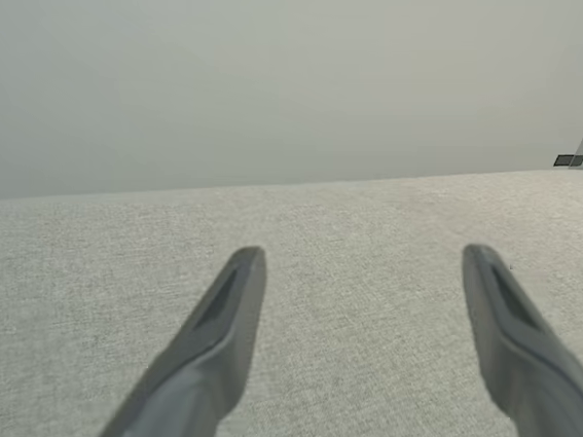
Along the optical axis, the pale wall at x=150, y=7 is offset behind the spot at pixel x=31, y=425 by 30.0 cm.
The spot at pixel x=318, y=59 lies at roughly 55.4 cm from the camera.
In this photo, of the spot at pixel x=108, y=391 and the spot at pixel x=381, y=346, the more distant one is the spot at pixel x=381, y=346.
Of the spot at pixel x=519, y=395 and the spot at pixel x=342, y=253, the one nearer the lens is the spot at pixel x=519, y=395.
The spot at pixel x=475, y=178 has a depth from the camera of 47.5 cm.
